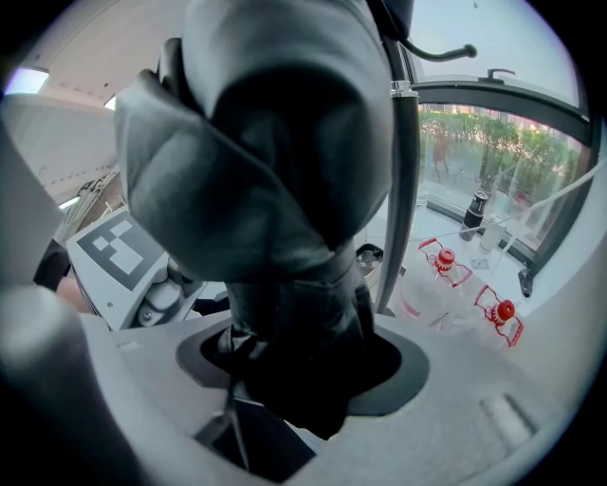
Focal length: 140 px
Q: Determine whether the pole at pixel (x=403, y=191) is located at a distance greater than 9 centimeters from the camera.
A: Yes.
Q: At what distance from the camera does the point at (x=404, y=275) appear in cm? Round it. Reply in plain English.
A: In this image, the depth of the point at (x=404, y=275) is roughly 57 centimeters.
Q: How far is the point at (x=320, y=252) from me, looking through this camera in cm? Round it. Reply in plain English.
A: The depth of the point at (x=320, y=252) is 6 centimeters.
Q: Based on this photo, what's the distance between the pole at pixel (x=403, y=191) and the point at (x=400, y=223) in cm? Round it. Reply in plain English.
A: Straight-line distance, the pole at pixel (x=403, y=191) to the point at (x=400, y=223): 6 centimeters.
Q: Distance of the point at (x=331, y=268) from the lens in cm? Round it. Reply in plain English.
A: The camera depth at the point at (x=331, y=268) is 6 centimeters.
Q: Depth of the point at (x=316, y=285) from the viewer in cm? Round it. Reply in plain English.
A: In camera coordinates, the point at (x=316, y=285) has a depth of 6 centimeters.
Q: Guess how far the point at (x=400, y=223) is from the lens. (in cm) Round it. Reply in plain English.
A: The estimated depth of the point at (x=400, y=223) from the camera is 23 centimeters.
